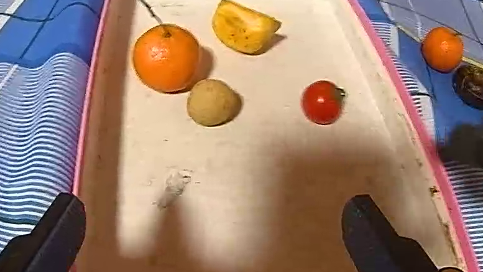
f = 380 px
> If you stuck a marker halfway between the dark round fruit at <474, 86> and the small brown fruit at <211, 102>, which side of the marker would the small brown fruit at <211, 102> be on, right or left?
left
> Tap the red tomato at <322, 102> on its side farthest from the dark round fruit at <474, 86>. Does it scoot right or left as the camera sees it?
right
> Listing the red tomato at <322, 102> and the small brown fruit at <211, 102> by position from left to right, someone accidentally reversed the order. Which ended up first, the small brown fruit at <211, 102> or the red tomato at <322, 102>?
the red tomato
